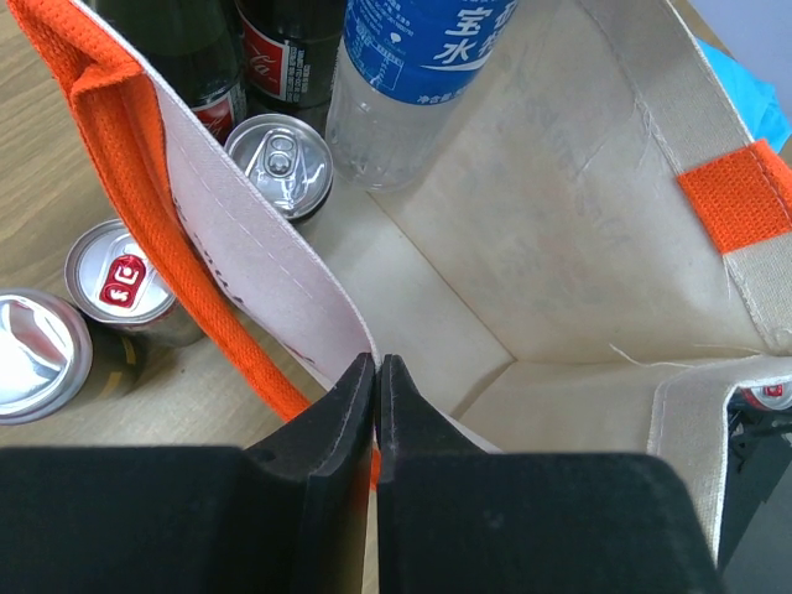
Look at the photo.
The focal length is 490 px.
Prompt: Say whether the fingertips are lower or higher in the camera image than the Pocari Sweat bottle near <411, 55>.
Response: lower

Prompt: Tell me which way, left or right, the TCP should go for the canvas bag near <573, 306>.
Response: right

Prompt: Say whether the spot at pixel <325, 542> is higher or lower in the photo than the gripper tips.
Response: lower

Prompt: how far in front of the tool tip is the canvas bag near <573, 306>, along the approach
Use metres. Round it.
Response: 0.11 metres

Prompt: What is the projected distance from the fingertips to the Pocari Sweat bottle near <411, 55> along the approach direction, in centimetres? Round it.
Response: 11 centimetres

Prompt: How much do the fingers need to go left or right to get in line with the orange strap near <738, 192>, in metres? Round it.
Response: 0.14 metres right

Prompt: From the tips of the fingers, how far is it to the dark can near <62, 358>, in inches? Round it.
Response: 6 inches

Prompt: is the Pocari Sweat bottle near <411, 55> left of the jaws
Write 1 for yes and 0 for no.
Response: 0

